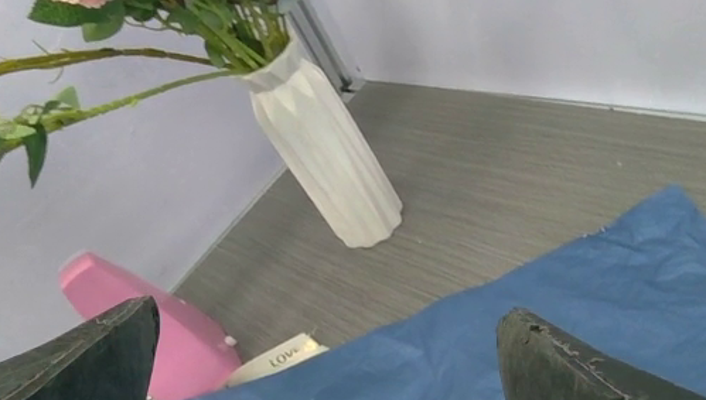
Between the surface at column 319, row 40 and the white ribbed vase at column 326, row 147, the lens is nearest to the white ribbed vase at column 326, row 147.
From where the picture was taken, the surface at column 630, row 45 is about 62.0cm away.
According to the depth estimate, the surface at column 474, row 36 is 74.6cm from the camera.
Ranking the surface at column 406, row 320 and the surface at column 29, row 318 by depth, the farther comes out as the surface at column 29, row 318.
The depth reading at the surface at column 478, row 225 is 63.4cm.
